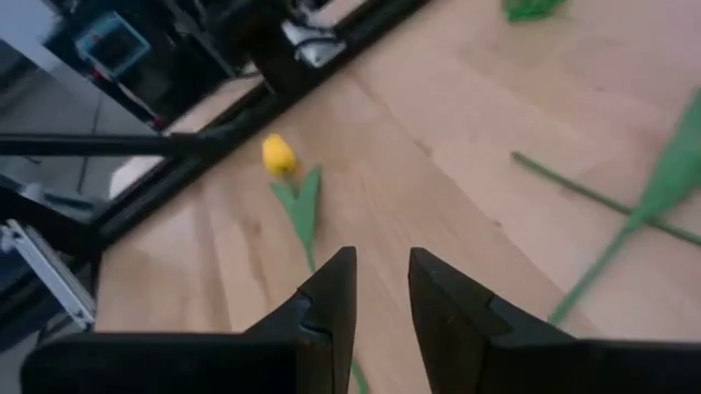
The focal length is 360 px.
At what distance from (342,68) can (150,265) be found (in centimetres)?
34.6

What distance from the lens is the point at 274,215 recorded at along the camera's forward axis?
37.4 cm

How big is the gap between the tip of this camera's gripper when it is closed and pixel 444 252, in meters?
0.168

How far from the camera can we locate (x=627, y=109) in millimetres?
258

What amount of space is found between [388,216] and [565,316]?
14.7cm

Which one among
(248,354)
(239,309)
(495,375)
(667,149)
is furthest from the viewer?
(239,309)

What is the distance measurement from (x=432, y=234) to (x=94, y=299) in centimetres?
43.6

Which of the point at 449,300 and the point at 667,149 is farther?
the point at 667,149

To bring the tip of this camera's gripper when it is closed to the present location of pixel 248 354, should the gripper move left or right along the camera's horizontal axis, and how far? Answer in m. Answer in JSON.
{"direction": "left", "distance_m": 0.021}

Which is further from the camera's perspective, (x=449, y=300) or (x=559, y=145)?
(x=559, y=145)

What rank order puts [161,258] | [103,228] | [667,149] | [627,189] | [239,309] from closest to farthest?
[667,149] < [627,189] < [239,309] < [161,258] < [103,228]

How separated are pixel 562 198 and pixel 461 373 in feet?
0.722

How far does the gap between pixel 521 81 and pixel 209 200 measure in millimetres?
371

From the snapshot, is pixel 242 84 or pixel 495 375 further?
pixel 242 84

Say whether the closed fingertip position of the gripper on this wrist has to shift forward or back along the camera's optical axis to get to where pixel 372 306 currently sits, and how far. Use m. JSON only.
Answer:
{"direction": "forward", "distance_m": 0.159}

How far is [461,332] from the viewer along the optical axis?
0.224 feet

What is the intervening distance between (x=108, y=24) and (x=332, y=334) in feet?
8.723

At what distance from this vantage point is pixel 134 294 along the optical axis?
1.354 ft

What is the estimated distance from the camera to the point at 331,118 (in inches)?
16.43

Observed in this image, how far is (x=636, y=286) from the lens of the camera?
0.201m

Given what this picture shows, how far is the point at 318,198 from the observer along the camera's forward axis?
1.172 feet

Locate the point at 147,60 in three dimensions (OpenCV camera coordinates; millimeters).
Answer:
(-1325, -894, 2266)

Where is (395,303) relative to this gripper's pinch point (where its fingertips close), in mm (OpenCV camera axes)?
(21, 59, 152)

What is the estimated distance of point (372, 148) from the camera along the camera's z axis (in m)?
0.359

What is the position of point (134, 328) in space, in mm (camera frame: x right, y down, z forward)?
(-236, 140, 379)

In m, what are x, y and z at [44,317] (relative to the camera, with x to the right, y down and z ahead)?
(-0.430, 0.166, 0.489)

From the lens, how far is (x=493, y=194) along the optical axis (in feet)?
0.891
